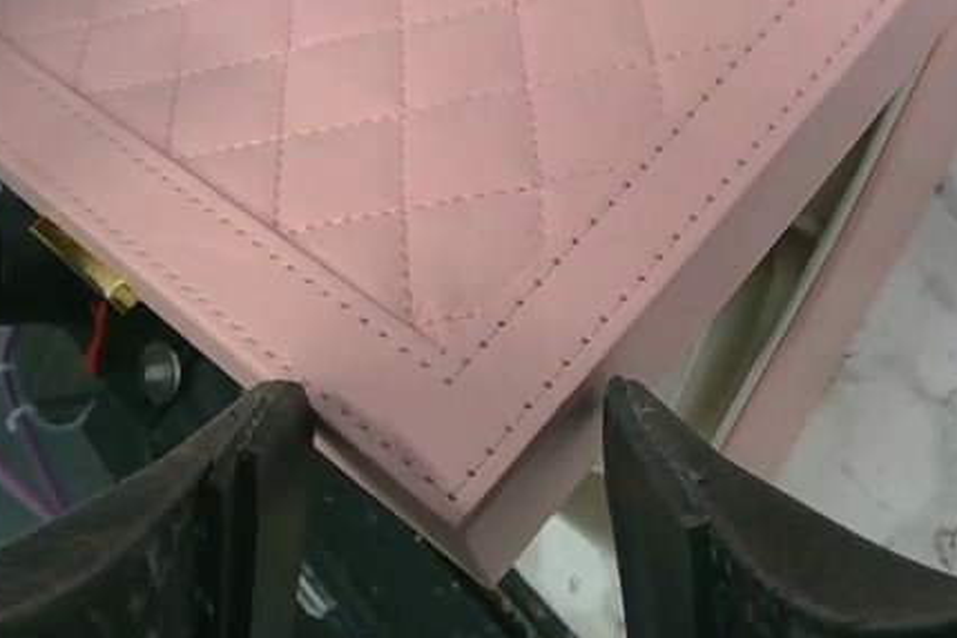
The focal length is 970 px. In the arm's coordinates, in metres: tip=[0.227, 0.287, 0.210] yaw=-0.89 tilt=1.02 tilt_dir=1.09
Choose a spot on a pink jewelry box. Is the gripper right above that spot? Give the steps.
Pink jewelry box: at (427, 21)
Spot straight below the gripper: (455, 394)
Gap right in the image ≈ -0.026 m
Gap up in the image ≈ 0.068 m
Image right, in the arm's axes = (cos(yaw), sin(yaw)) = (cos(-0.89), sin(-0.89)) = (0.629, -0.777)
Image up, in the arm's axes = (-sin(yaw), cos(yaw)) = (0.777, 0.629)
Move = gap right * image right + gap up * image up = -0.026 * (0.629, -0.777) + 0.068 * (0.777, 0.629) = (0.036, 0.063) m
New position = tip + move = (0.227, 0.287) + (0.036, 0.063) = (0.263, 0.350) m
Distance to move = sqrt(0.036^2 + 0.063^2) = 0.073 m
Lined up (within 0.02 m)? 0.073 >= 0.02, so no
